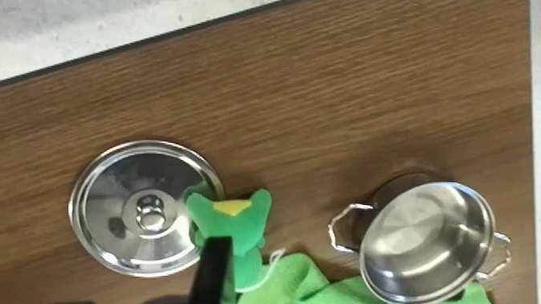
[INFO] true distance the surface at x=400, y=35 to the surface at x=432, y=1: 1.1 in
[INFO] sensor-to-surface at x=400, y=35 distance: 14.6 in
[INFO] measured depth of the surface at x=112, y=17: 38.0 in
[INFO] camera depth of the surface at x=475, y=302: 17.6 in
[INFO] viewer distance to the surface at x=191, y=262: 16.0 in
